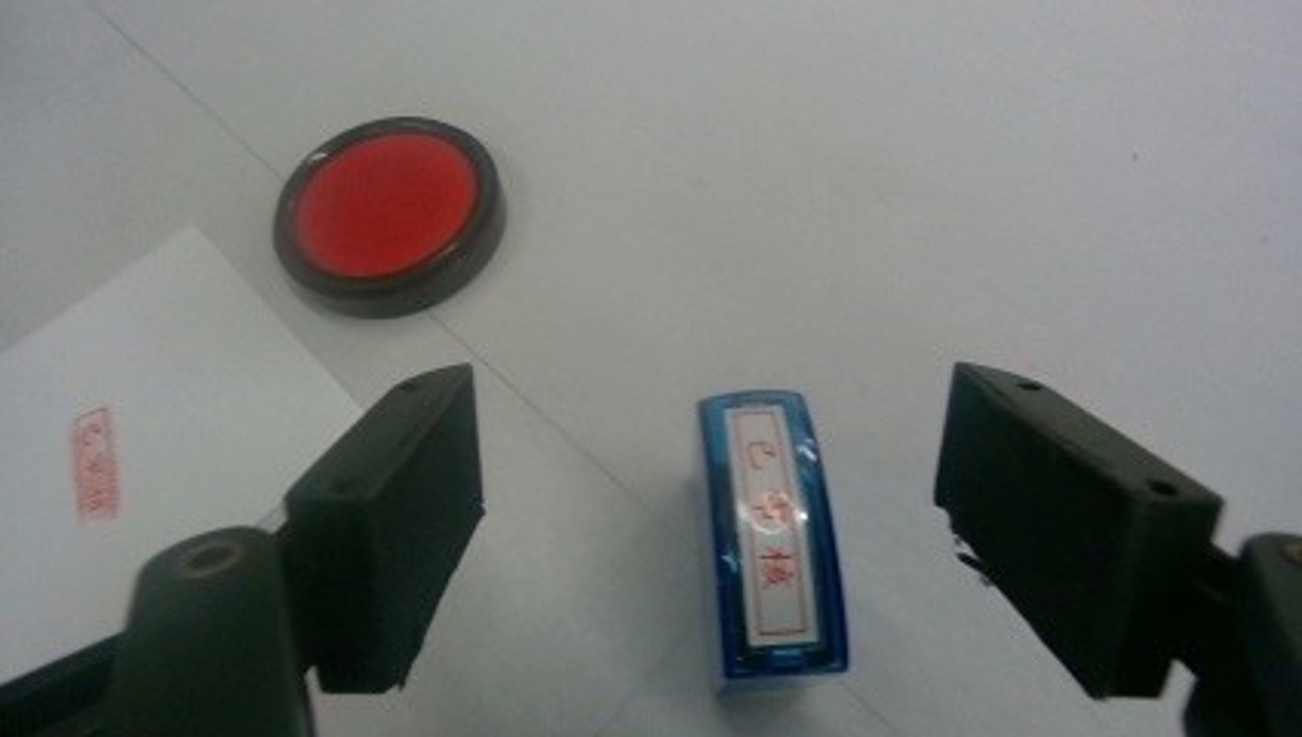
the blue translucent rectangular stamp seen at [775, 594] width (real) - 0.019 metres
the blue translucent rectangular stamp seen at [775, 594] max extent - 0.045 metres
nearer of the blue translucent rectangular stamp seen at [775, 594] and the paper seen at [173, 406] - the blue translucent rectangular stamp
